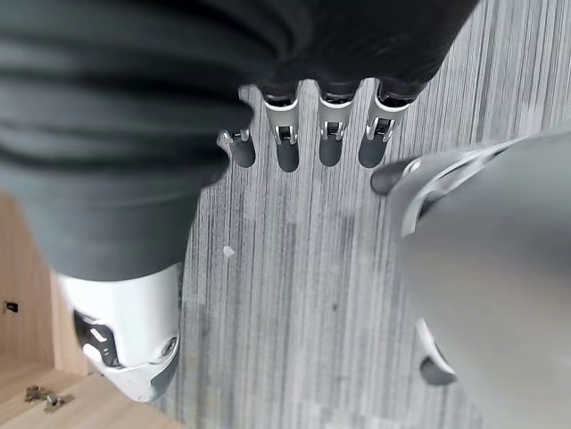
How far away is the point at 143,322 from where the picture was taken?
2.83 inches

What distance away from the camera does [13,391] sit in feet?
2.017

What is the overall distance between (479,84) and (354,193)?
0.297 m

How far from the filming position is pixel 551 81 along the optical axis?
0.496 meters

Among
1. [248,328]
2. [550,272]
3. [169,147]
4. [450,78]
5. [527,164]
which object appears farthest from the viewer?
[248,328]

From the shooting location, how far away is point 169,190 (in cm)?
6.0

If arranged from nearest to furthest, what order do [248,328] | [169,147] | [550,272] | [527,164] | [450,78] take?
[169,147] < [550,272] < [527,164] < [450,78] < [248,328]

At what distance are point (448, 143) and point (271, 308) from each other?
50.0cm

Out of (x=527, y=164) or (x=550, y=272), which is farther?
(x=527, y=164)

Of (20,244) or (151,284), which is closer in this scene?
(151,284)

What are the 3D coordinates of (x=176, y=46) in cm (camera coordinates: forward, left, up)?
(4.8, 1.6, 3.0)

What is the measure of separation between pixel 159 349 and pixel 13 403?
0.798 meters

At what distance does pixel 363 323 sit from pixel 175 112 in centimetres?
63.1

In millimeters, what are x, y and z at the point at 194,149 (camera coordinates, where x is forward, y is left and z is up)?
(61, 17, 17)

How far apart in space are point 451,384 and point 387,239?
31.8 cm

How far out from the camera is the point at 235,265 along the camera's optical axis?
26.38 inches

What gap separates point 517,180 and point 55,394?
88.2 cm

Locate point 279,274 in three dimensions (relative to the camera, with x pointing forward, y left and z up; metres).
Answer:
(0.643, -0.018, -0.109)

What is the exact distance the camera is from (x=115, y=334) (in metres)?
0.070

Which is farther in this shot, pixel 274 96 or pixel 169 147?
pixel 274 96

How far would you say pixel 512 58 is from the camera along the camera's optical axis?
509mm

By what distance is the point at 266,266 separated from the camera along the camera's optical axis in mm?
650

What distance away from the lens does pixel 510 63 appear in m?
0.510
